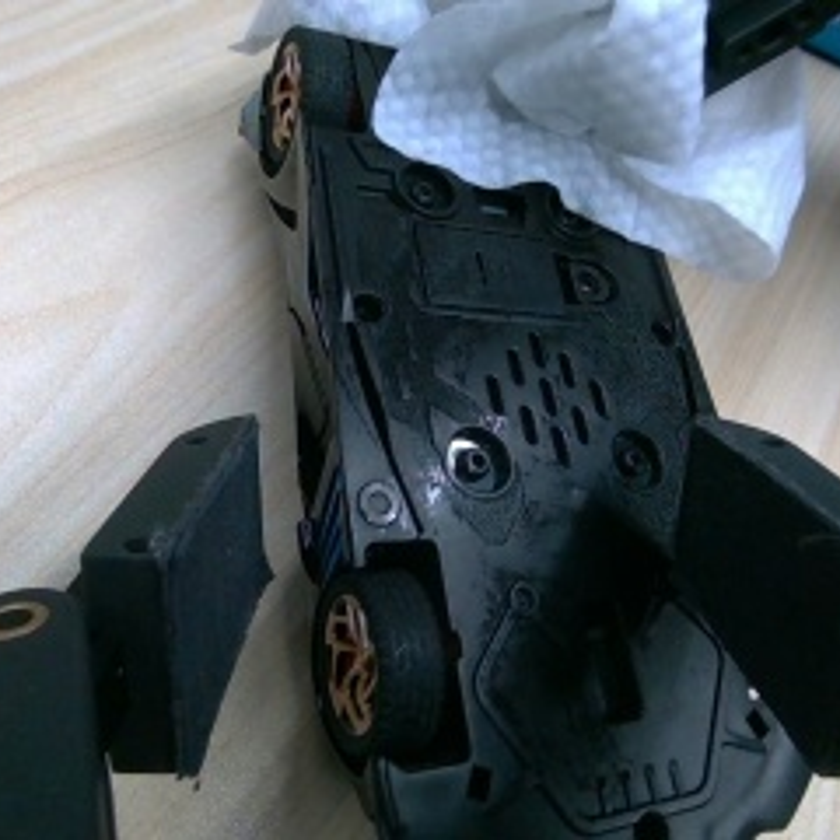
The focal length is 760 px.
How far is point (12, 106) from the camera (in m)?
0.155
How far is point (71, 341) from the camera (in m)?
0.131
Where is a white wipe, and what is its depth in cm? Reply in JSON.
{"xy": [544, 89], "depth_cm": 11.7}
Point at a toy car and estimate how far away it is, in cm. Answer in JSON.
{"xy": [544, 708], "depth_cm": 8.3}
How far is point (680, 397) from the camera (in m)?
0.107
